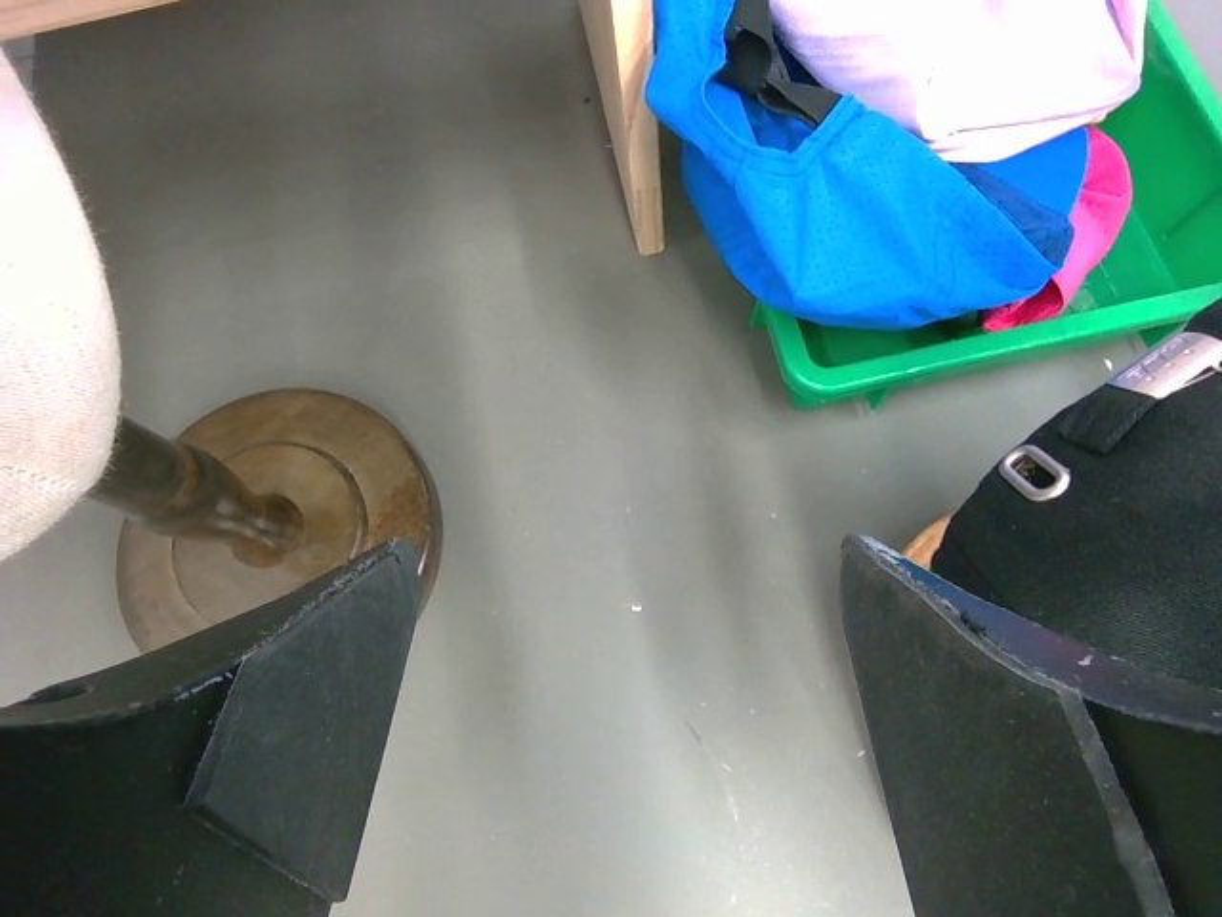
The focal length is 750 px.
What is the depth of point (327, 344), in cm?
41.1
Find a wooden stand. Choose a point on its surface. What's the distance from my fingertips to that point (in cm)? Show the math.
Where the fingertips would meet: at (625, 555), depth ≈ 14.9 cm
Wooden stand: at (291, 482), depth ≈ 35.6 cm
Forward = object depth - fingertip depth = 35.6 - 14.9 = 20.7 cm
Right of the fingertips ≈ -15.9 cm
Down from the fingertips ≈ -0.8 cm
Total distance = sqrt(forward^2 + right^2 + down^2) = sqrt(20.7^2 + (-15.9)^2 + (-0.8)^2) = 26.1 cm
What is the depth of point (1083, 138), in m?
0.352
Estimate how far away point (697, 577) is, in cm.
36.2
